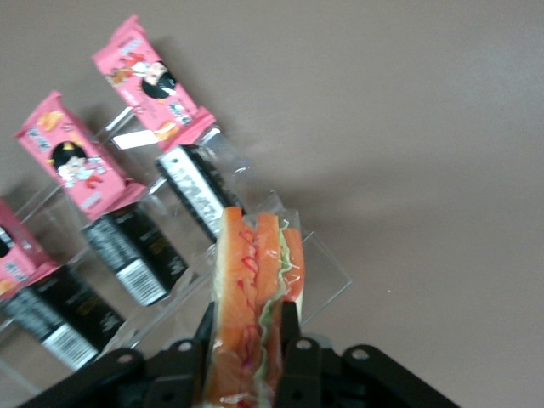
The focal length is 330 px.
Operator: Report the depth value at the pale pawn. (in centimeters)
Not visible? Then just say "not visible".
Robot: not visible
